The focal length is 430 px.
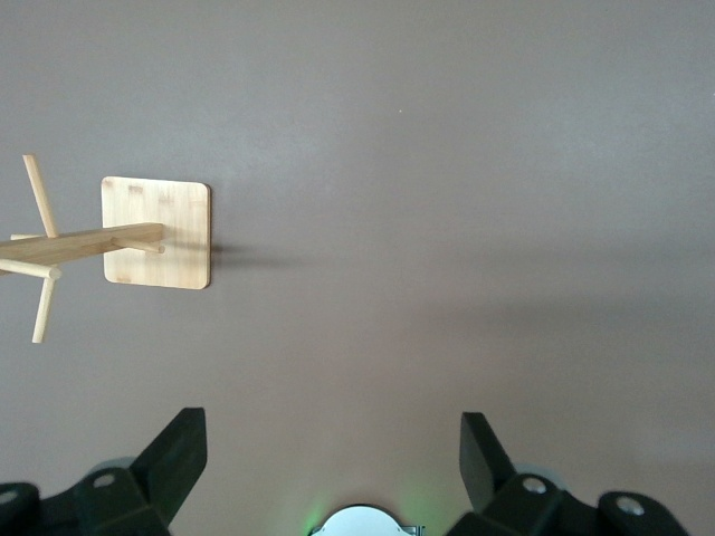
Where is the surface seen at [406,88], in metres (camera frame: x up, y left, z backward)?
(0.260, -0.064, -0.609)

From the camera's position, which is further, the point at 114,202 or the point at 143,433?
the point at 143,433

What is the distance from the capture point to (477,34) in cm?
59.3

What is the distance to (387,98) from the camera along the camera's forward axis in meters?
0.612

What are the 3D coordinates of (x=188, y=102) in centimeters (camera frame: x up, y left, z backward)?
(24.7, 25.0, -62.2)

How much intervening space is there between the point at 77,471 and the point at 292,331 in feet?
1.497

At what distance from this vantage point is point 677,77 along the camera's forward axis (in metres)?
0.594

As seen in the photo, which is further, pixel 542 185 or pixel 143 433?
pixel 143 433

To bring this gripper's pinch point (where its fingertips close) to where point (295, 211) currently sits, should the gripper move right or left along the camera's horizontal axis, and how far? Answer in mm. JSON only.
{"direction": "left", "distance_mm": 87}

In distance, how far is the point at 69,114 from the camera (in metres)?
0.631

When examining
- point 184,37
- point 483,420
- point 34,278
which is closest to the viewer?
point 483,420

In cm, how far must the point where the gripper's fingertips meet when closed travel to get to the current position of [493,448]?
6.4

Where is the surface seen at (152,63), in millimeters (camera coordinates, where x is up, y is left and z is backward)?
(300, 298, -614)

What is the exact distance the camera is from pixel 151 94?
62.2 cm

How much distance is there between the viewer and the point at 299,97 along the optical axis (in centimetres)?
61.6

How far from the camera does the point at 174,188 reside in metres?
0.635

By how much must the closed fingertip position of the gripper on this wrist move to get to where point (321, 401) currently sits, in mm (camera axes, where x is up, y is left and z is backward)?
(-145, 54, -531)

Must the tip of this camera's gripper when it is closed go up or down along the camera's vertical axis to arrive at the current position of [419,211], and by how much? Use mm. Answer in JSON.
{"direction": "up", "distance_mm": 152}

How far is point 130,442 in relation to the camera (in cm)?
72.1

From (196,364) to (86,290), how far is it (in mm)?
206

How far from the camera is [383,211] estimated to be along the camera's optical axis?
639mm

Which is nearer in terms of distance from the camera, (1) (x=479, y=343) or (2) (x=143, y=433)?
(1) (x=479, y=343)

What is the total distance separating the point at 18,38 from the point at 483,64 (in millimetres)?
660

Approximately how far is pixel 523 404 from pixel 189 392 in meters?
0.537

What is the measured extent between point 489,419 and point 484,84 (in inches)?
19.99

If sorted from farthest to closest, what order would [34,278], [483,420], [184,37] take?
[34,278] > [184,37] > [483,420]

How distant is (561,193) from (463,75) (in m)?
0.220
